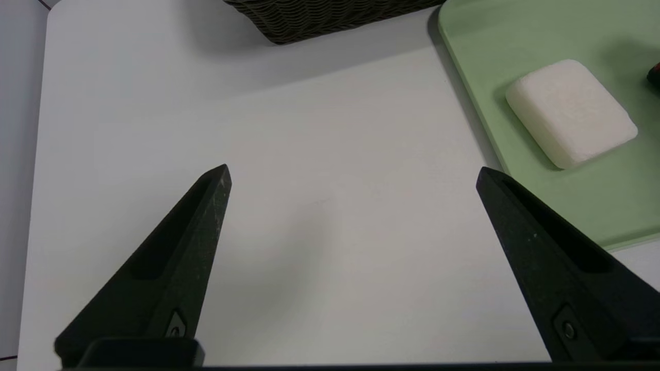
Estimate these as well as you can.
(1) Quick check: the white soap bar wider than 3 centimetres? Yes or no?
Solution: Yes.
